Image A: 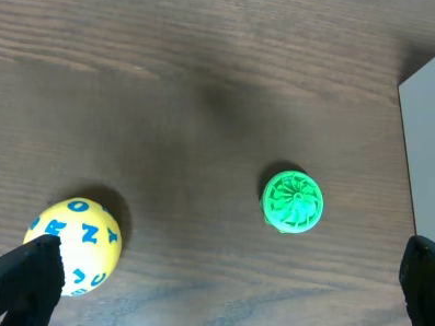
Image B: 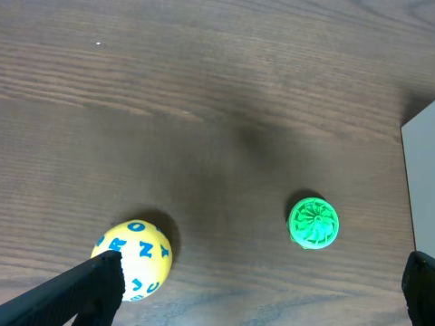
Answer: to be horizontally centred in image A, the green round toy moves left.
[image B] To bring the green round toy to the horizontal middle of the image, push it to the left.
